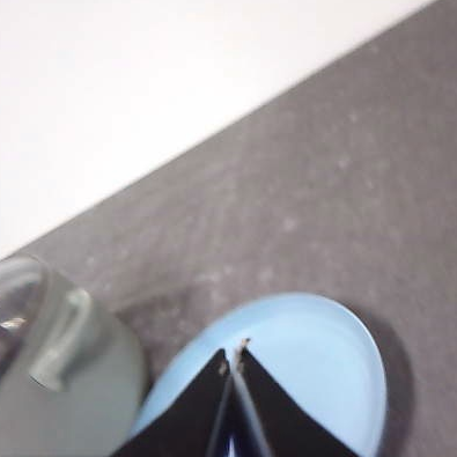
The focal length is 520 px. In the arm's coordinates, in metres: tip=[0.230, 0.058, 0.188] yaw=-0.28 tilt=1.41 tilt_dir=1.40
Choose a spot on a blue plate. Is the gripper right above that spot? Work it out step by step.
Blue plate: pixel (319, 352)
Going straight down, the gripper lands: below the image
Offset right in the image ≈ -0.031 m
Offset up in the image ≈ 0.176 m
Image right, in the arm's axes = (cos(yaw), sin(yaw)) = (cos(-0.28), sin(-0.28)) = (0.961, -0.276)
Image up, in the arm's axes = (-sin(yaw), cos(yaw)) = (0.276, 0.961)
Move = offset right · image right + offset up · image up = -0.031 · (0.961, -0.276) + 0.176 · (0.276, 0.961) = (0.019, 0.178) m
Goal = tip + move = (0.230, 0.058) + (0.019, 0.178) = (0.249, 0.236) m
Length of the move = √(0.019² + 0.178²) = 0.179 m
Lined up (within 0.02 m)? 0.179 ≥ 0.02, so no
